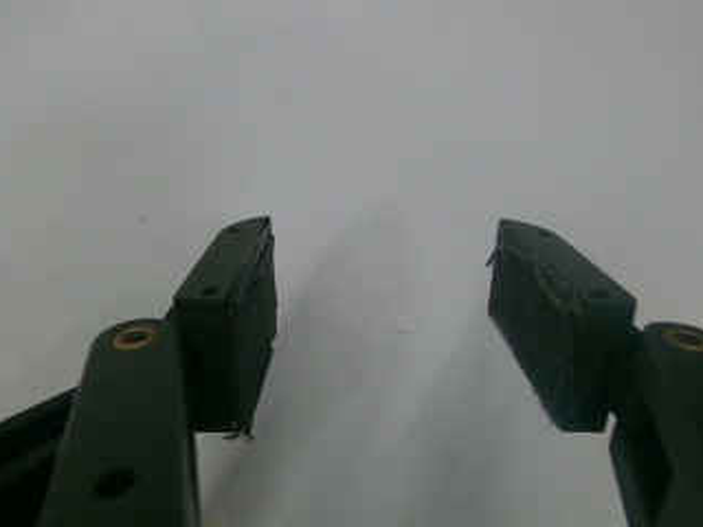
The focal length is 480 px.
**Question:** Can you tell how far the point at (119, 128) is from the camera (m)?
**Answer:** 0.148

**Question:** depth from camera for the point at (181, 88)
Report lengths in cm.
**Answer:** 15.6

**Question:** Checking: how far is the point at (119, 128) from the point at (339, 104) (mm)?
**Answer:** 71

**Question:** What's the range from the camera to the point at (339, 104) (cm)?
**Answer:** 16.2

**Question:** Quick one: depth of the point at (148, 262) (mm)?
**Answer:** 135

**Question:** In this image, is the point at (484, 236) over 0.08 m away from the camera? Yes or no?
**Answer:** yes

